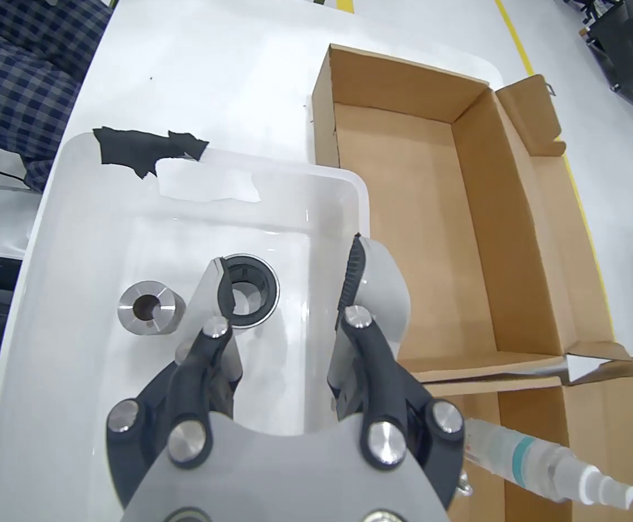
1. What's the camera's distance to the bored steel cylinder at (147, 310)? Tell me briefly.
The distance between the lens and the bored steel cylinder at (147, 310) is 18.3 centimetres.
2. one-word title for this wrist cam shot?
Gripper
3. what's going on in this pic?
A two-fingered gripper is over a white plastic bin holding a metal cylinder with a hole and a dark-lined ring, with open cardboard boxes and a clear plastic bottle to the right.
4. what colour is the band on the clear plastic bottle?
The band is teal.
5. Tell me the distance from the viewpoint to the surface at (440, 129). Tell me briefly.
Measured from the camera, the surface at (440, 129) is 36.7 centimetres away.
